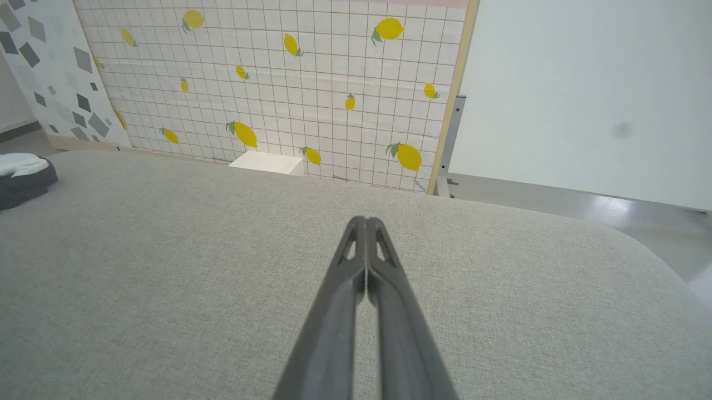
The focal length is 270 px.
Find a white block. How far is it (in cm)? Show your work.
Position in the image: (263, 161)
Edges: (238, 158), (302, 167)
Span in the image = √((302 - 238)² + (167 - 158)²) = 65 px
Physical span ≈ 23.9 cm
Depth = focal length · physical span / span in the image = 270 · 23.9 / 65 = 99.3 cm
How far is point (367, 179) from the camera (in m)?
0.987
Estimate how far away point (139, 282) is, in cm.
25.5
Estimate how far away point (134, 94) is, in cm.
100.6
